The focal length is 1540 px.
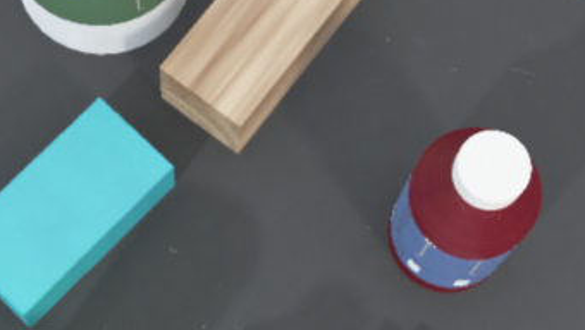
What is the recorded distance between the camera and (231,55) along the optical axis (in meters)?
0.72

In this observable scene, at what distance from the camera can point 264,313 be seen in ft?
2.42

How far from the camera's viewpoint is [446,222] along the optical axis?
65.3cm

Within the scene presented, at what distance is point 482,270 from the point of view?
0.70 metres
